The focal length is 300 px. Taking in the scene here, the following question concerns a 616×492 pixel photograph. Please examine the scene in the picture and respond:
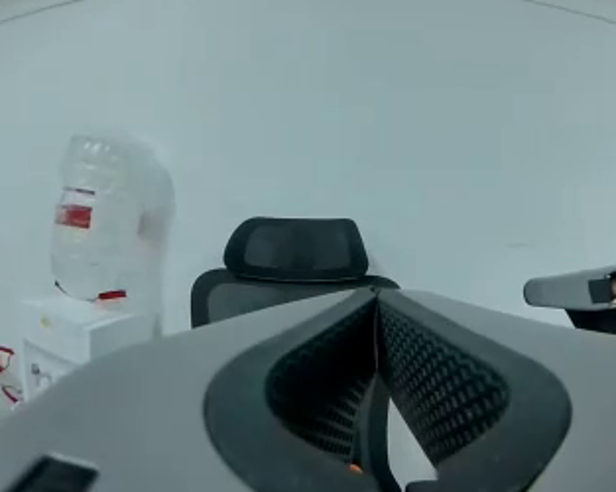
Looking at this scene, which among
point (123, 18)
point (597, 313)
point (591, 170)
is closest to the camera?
point (597, 313)

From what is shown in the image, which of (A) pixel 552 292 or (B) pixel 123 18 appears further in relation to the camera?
(B) pixel 123 18

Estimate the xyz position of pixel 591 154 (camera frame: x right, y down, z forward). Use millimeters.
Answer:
(1062, -273, 772)

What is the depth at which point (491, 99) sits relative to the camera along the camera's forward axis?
829mm

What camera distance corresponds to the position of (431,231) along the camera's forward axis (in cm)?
87.4

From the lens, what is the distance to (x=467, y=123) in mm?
847

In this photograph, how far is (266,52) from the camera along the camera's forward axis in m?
0.949

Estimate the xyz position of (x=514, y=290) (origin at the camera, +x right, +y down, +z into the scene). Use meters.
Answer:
(0.640, 0.180, 0.835)

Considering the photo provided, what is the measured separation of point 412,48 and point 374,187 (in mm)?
561

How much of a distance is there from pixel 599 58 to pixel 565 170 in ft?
2.159

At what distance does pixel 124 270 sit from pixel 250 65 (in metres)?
0.797

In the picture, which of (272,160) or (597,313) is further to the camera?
(272,160)

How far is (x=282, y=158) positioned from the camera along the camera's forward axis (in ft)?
3.079

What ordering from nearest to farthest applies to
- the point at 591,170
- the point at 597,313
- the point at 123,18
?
the point at 597,313
the point at 591,170
the point at 123,18

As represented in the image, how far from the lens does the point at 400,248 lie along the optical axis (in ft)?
2.912

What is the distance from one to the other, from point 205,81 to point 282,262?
0.724 meters

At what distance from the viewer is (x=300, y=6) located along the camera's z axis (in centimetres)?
93.0

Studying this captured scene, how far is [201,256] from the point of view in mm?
969

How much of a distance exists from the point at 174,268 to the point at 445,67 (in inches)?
45.82

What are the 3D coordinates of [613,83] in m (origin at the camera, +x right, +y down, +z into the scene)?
(1.321, -0.615, 0.729)

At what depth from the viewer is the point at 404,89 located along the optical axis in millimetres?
878

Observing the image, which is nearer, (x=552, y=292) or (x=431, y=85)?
(x=552, y=292)

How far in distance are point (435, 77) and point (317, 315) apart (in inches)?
42.05
